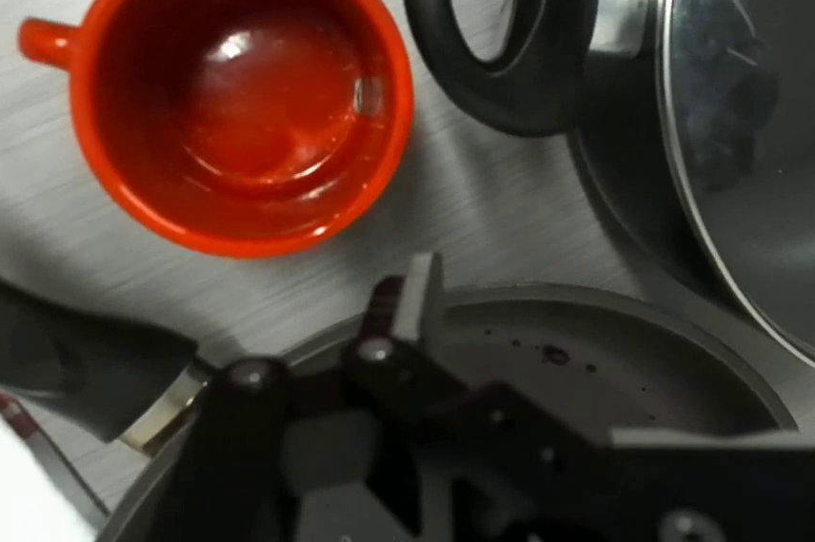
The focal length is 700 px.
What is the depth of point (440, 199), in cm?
29.2
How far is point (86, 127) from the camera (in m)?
0.188
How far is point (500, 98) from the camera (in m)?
0.183
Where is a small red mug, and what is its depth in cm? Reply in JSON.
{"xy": [242, 91], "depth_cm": 26.6}
